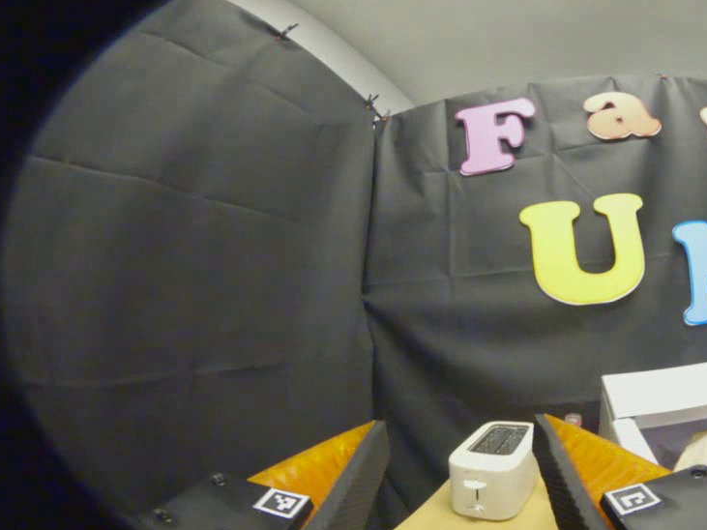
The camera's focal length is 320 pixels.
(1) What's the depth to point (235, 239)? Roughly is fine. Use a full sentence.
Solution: The distance between the lens and point (235, 239) is 0.71 m.
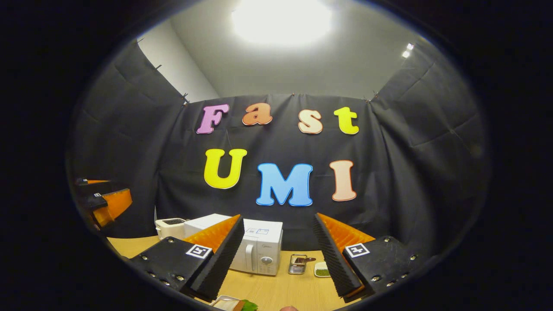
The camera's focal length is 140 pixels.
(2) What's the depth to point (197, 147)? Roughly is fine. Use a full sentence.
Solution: The distance between the lens and point (197, 147) is 0.96 m.
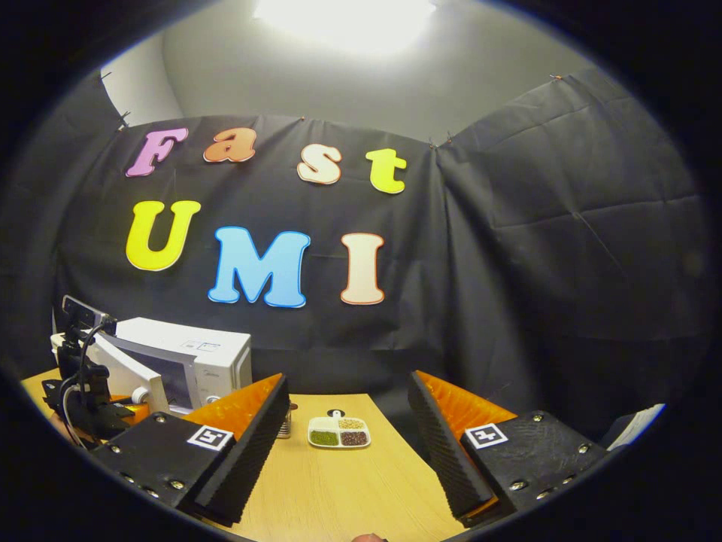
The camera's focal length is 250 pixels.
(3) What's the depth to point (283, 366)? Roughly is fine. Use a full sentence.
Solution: The distance between the lens and point (283, 366) is 0.76 m.
